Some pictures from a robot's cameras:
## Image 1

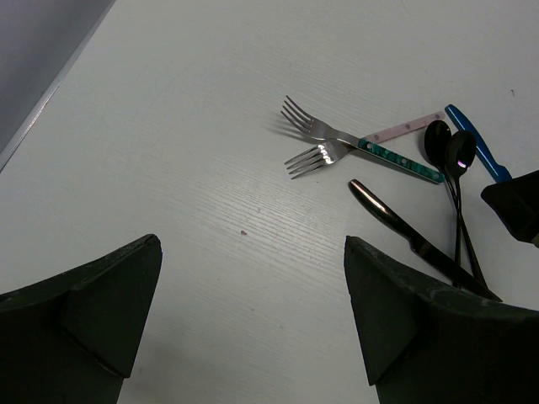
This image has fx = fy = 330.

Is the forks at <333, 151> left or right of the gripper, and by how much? It comes to 8.3 cm to the right.
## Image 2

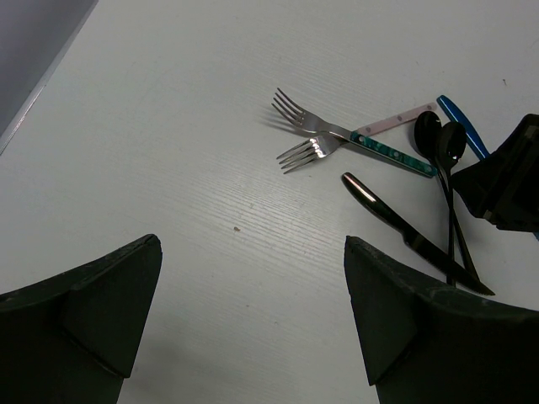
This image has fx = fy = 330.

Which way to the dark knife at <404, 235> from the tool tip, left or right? That's right.
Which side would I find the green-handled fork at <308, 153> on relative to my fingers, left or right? Right, that's it.
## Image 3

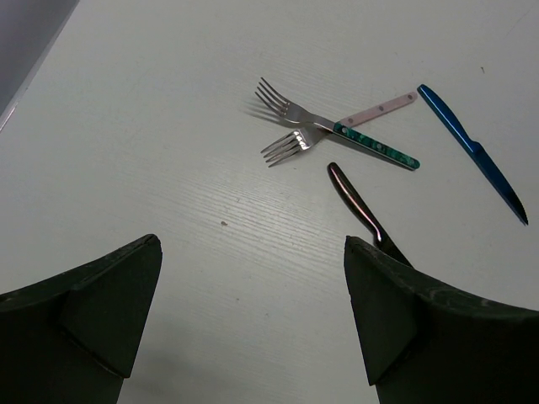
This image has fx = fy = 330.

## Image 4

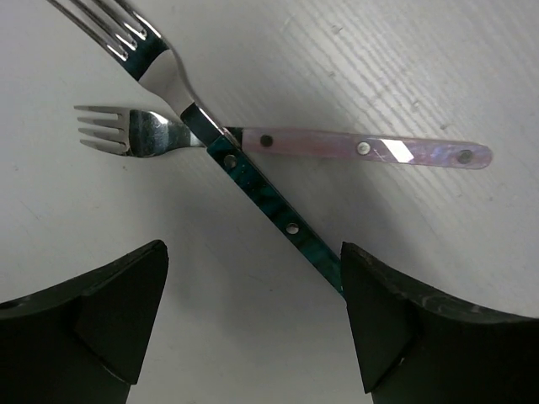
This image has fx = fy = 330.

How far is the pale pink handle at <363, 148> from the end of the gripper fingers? Looks like 7.1 cm.
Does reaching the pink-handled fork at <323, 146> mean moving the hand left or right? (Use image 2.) I'm going with right.
